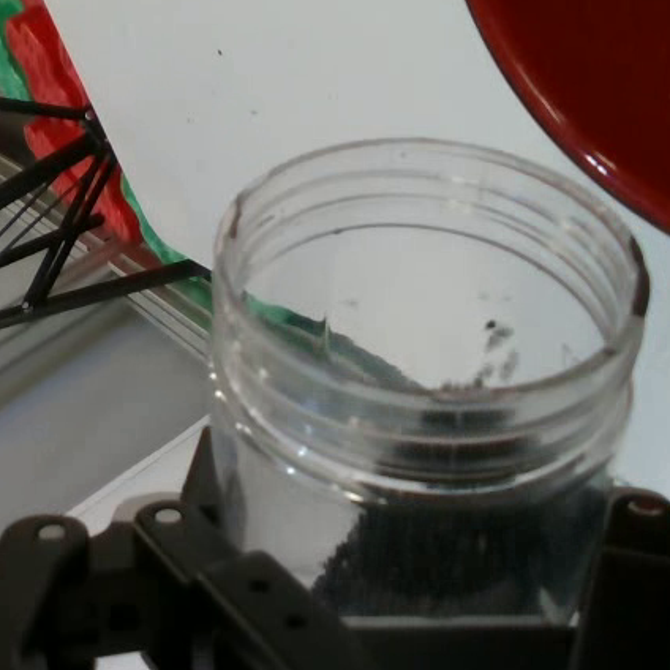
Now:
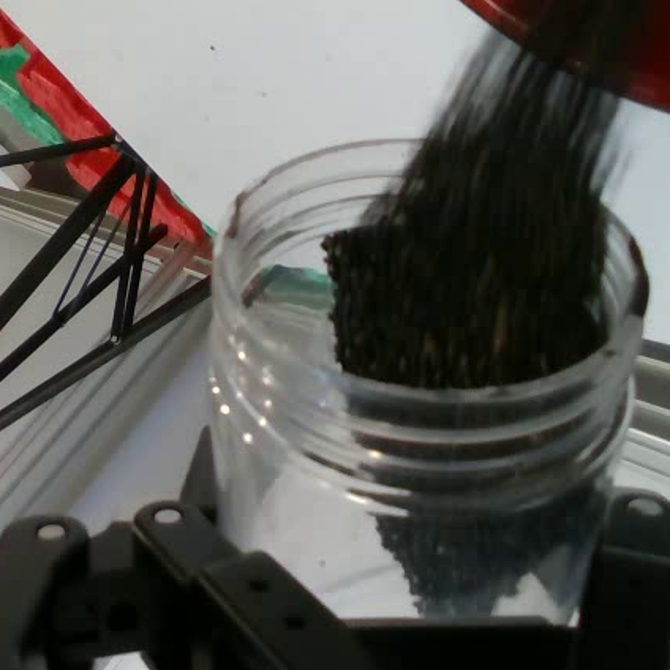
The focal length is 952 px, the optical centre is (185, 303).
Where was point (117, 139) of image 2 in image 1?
[87, 116]
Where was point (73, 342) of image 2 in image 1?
out of view
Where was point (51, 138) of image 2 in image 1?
[18, 95]
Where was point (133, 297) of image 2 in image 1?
[55, 272]
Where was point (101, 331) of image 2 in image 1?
[12, 295]
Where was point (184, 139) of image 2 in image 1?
[158, 134]
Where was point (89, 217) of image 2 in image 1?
[29, 185]
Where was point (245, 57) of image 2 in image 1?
[249, 72]
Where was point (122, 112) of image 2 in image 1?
[105, 90]
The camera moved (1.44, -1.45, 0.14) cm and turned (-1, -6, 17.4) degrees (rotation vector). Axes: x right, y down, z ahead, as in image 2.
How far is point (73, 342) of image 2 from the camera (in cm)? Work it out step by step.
Match in image 1: out of view, so can't triangulate
Depth by eye ≈ 128.2 cm
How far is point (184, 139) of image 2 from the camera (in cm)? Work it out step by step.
Match in image 1: (158, 134)
Lens distortion: small
Corrected for the turn = (158, 134) rotated by (1, 6, -17.4) degrees = (204, 118)
Shift in y = 118 - 139 = -21 px
Pixels from centre = 118 - 303 = -185 px
Depth = (focal length × move down - pixels from centre × move ahead) / shift = (952 × (-1.45) - (-185) × 0.14) / (-21) = (-1380.4 - (-25.9)) / (-21) = -1354.5 / (-21) = 64.5 cm
